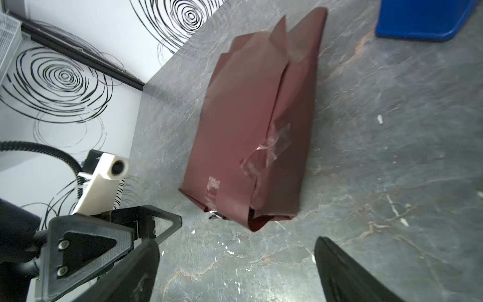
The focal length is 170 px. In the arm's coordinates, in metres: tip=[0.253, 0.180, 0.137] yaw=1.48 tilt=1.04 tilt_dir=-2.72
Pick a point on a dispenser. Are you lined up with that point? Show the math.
Dispenser: pixel (423, 18)
Spot straight below the gripper: (311, 236)
Gap right in the image ≈ 0.129 m
Gap up in the image ≈ 0.164 m
Image right, in the arm's axes = (cos(yaw), sin(yaw)) = (cos(1.48), sin(1.48)) = (0.091, 0.996)
Image up, in the arm's axes = (-sin(yaw), cos(yaw)) = (-0.996, 0.091)
Move = gap right × image right + gap up × image up = 0.129 × (0.091, 0.996) + 0.164 × (-0.996, 0.091) = (-0.152, 0.143) m
New position = tip + move = (0.253, 0.180) + (-0.152, 0.143) = (0.101, 0.323) m
Distance to move = √((-0.152)² + 0.143²) = 0.209 m
Lined up (within 0.02 m)? 0.209 ≥ 0.02, so no
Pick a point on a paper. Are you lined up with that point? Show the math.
Paper: pixel (251, 130)
Spot straight below the gripper: (311, 236)
Gap right in the image ≈ -0.016 m
Gap up in the image ≈ 0.091 m
Image right, in the arm's axes = (cos(yaw), sin(yaw)) = (cos(1.48), sin(1.48)) = (0.091, 0.996)
Image up, in the arm's axes = (-sin(yaw), cos(yaw)) = (-0.996, 0.091)
Move = gap right × image right + gap up × image up = -0.016 × (0.091, 0.996) + 0.091 × (-0.996, 0.091) = (-0.092, -0.008) m
New position = tip + move = (0.253, 0.180) + (-0.092, -0.008) = (0.161, 0.172) m
Distance to move = √((-0.092)² + (-0.008)²) = 0.092 m
Lined up (within 0.02 m)? 0.092 ≥ 0.02, so no
